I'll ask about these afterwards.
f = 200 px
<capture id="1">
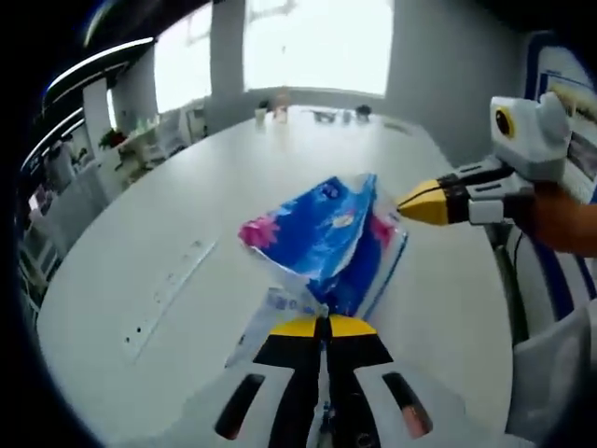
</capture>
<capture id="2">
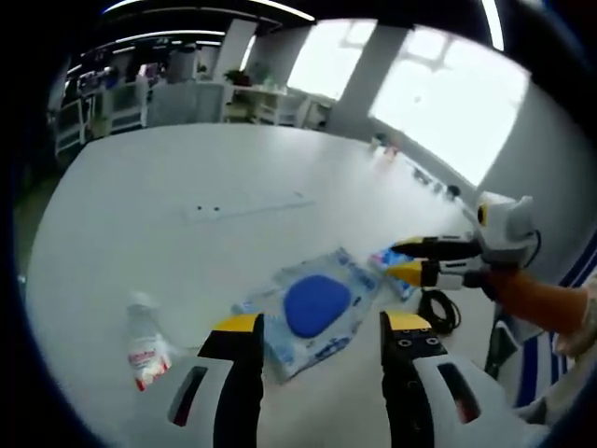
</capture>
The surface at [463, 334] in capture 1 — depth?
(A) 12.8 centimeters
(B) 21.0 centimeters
(B) 21.0 centimeters

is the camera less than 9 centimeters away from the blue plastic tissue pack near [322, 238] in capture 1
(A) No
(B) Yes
(A) No

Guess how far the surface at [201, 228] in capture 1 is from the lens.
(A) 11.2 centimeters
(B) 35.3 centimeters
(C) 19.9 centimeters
(B) 35.3 centimeters

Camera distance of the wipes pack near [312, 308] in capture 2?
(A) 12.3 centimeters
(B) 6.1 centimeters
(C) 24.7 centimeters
(C) 24.7 centimeters

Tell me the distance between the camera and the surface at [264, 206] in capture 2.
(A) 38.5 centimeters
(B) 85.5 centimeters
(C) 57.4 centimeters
(A) 38.5 centimeters

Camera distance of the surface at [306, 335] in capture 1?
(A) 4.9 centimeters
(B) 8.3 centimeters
(B) 8.3 centimeters

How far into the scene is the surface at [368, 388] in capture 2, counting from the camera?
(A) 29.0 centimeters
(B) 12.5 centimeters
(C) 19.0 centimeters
(C) 19.0 centimeters

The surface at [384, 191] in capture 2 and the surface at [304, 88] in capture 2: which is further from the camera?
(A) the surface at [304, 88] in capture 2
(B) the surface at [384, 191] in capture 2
(A) the surface at [304, 88] in capture 2

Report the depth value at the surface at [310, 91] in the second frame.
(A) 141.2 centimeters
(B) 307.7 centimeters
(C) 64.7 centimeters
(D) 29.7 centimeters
(B) 307.7 centimeters

